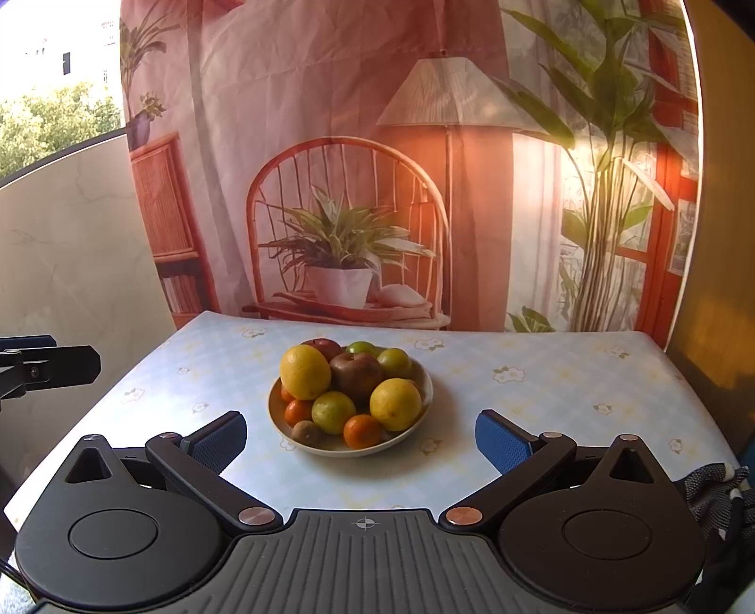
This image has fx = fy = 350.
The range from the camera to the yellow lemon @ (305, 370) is 14.8 in.
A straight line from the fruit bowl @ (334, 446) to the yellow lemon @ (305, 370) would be 3.5 in long.
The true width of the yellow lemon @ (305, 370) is 2.4 in.
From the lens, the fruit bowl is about 14.5 in away.
